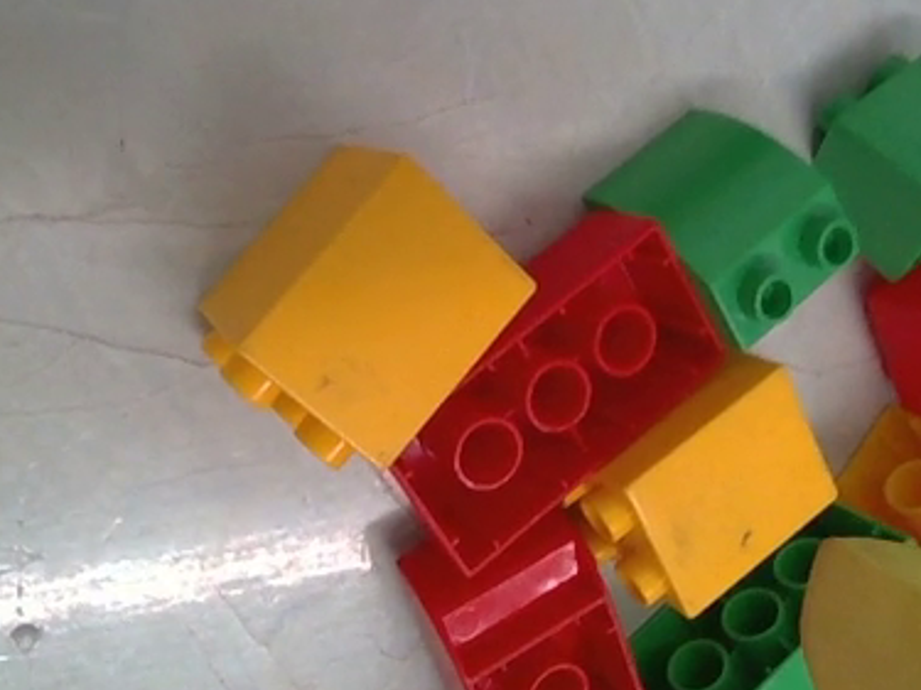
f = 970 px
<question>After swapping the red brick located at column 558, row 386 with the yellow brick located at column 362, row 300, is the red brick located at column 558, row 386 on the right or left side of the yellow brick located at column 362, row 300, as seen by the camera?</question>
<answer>Left.</answer>
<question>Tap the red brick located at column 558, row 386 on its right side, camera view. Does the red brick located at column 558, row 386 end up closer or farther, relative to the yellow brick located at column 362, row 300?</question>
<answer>Closer.</answer>
